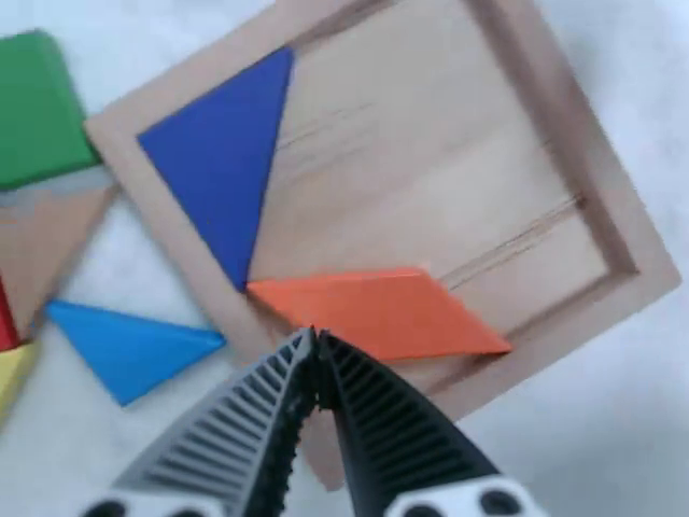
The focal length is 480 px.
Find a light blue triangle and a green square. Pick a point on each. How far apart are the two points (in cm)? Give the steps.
Light blue triangle: at (129, 345), depth ≈ 13.2 cm
Green square: at (38, 109), depth ≈ 12.4 cm
Offset in the image plane ≈ 6.5 cm
Depth offset = 13.2 - 12.4 = 0.8 cm
Total distance = sqrt(offset in the image plane^2 + depth offset^2) = sqrt(6.5^2 + 0.8^2) = 6.5 cm
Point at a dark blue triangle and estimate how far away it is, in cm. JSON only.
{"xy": [221, 157], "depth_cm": 12.8}
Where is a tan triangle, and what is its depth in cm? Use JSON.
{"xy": [43, 238], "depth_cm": 12.8}
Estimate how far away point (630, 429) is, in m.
0.15
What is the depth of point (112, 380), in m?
0.13
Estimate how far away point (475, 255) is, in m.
0.14
